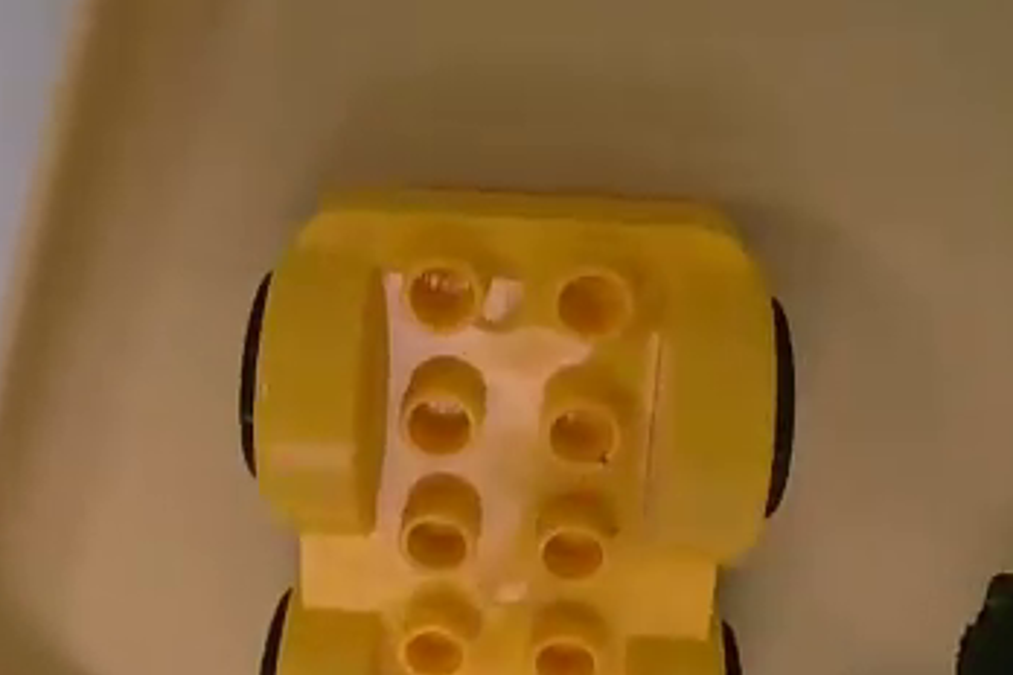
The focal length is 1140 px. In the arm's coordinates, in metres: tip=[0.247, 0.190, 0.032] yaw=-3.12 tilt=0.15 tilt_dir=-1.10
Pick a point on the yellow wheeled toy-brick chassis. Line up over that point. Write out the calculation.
Yellow wheeled toy-brick chassis: pixel (505, 525)
Spot straight below the gripper: (468, 413)
Offset right in the image ≈ 0.004 m
Offset up in the image ≈ -0.017 m
Image right, in the arm's axes = (cos(yaw), sin(yaw)) = (cos(-3.12), sin(-3.12)) = (-1.000, -0.022)
Image up, in the arm's axes = (-sin(yaw), cos(yaw)) = (0.022, -1.000)
Move = offset right · image right + offset up · image up = 0.004 · (-1.000, -0.022) + (-0.017) · (0.022, -1.000) = (-0.004, 0.017) m
Goal = tip + move = (0.247, 0.190) + (-0.004, 0.017) = (0.243, 0.207) m
Length of the move = √((-0.004)² + 0.017²) = 0.017 m
Lined up to begin with (within 0.02 m)? 0.017 < 0.02, so yes
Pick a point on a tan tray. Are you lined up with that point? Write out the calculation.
Tan tray: pixel (592, 10)
Spot straight below the gripper: (468, 413)
Offset right in the image ≈ 0.014 m
Offset up in the image ≈ 0.043 m
Image right, in the arm's axes = (cos(yaw), sin(yaw)) = (cos(-3.12), sin(-3.12)) = (-1.000, -0.022)
Image up, in the arm's axes = (-sin(yaw), cos(yaw)) = (0.022, -1.000)
Move = offset right · image right + offset up · image up = 0.014 · (-1.000, -0.022) + 0.043 · (0.022, -1.000) = (-0.013, -0.043) m
Goal = tip + move = (0.247, 0.190) + (-0.013, -0.043) = (0.234, 0.147) m
Length of the move = √((-0.013)² + (-0.043)²) = 0.045 m
Lined up (within 0.02 m)? 0.045 ≥ 0.02, so no
